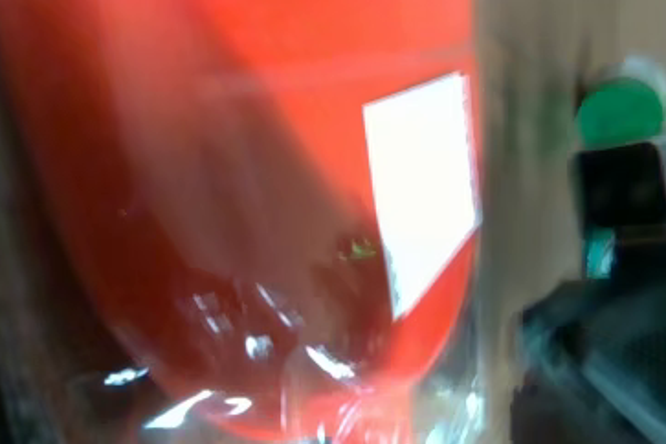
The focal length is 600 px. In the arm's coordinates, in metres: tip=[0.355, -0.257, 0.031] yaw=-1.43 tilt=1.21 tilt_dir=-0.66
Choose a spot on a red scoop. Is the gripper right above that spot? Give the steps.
Red scoop: pixel (221, 133)
Spot straight below the gripper: (137, 386)
Error right in the image ~ 0.014 m
Error up in the image ~ 0.056 m
Image right, in the arm's axes = (cos(yaw), sin(yaw)) = (cos(-1.43), sin(-1.43)) = (0.140, -0.990)
Image up, in the arm's axes = (-sin(yaw), cos(yaw)) = (0.990, 0.140)
Move = error right * image right + error up * image up = 0.014 * (0.140, -0.990) + 0.056 * (0.990, 0.140) = (0.057, -0.006) m
New position = tip + move = (0.355, -0.257) + (0.057, -0.006) = (0.412, -0.263) m
Distance to move = sqrt(0.057**2 + (-0.006)**2) = 0.057 m
Lined up (within 0.02 m)? 0.057 >= 0.02, so no
